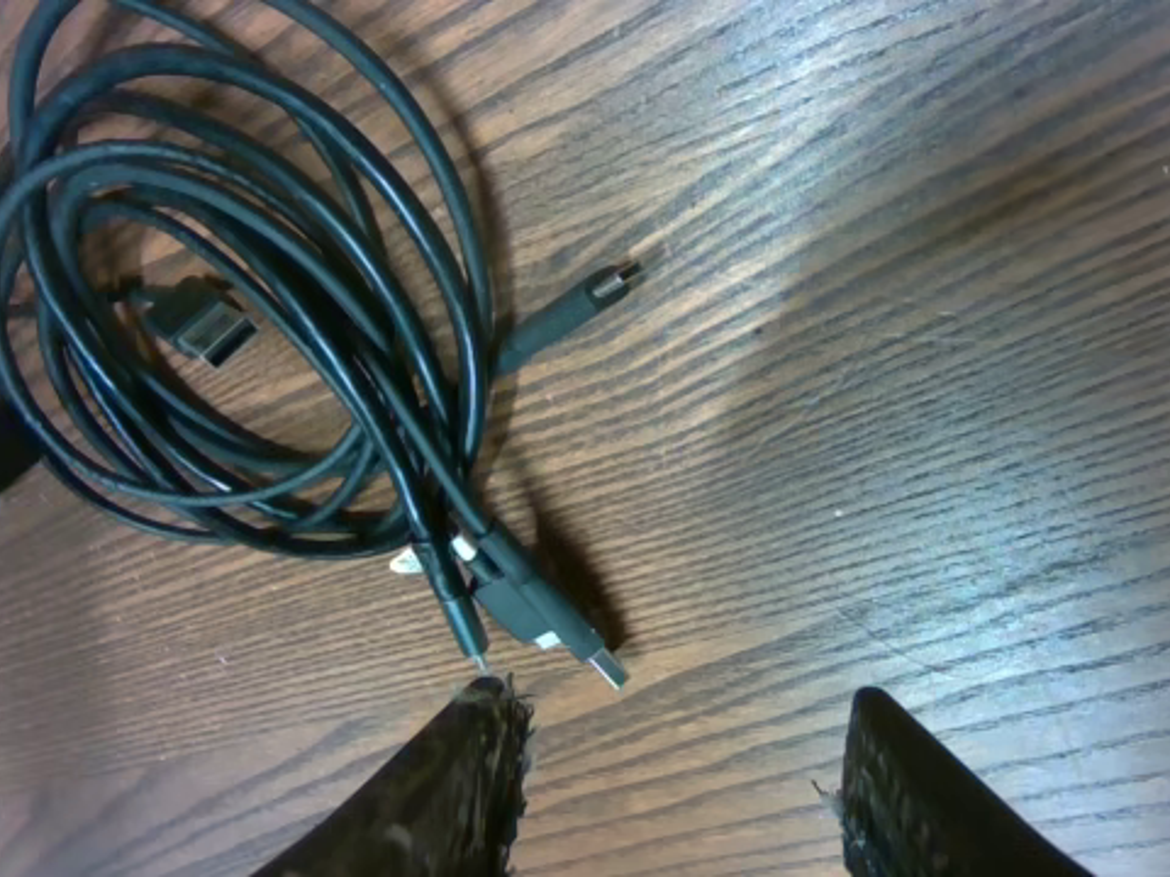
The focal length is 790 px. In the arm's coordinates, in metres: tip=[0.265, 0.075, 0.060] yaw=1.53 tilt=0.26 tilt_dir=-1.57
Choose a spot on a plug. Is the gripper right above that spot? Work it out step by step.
Plug: pixel (196, 317)
Going straight down, the gripper lands at: (788, 465)
Gap right in the image ≈ -0.129 m
Gap up in the image ≈ 0.022 m
Image right, in the arm's axes = (cos(yaw), sin(yaw)) = (cos(1.53), sin(1.53)) = (0.041, 0.999)
Image up, in the arm's axes = (-sin(yaw), cos(yaw)) = (-0.999, 0.041)
Move = gap right × image right + gap up × image up = -0.129 × (0.041, 0.999) + 0.022 × (-0.999, 0.041) = (-0.027, -0.128) m
New position = tip + move = (0.265, 0.075) + (-0.027, -0.128) = (0.238, -0.053) m
Length of the move = √((-0.027)² + (-0.128)²) = 0.131 m
Lined up (within 0.02 m)? 0.131 ≥ 0.02, so no
